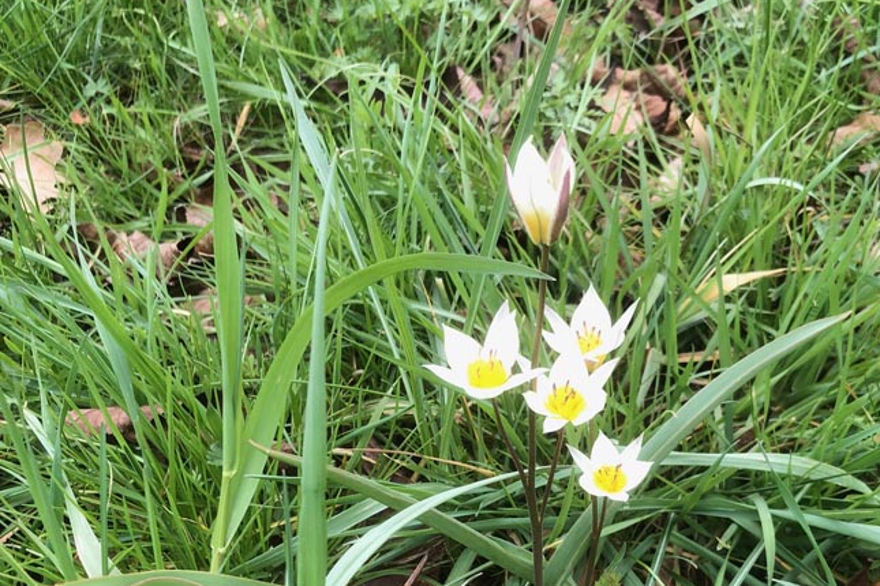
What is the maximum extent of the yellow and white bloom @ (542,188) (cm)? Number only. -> 3.4
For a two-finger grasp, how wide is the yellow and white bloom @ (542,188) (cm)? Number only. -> 2.0
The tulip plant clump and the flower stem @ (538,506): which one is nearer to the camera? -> tulip plant clump
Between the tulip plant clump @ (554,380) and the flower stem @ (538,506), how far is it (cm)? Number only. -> 8.0
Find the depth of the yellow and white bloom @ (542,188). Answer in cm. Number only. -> 44.1
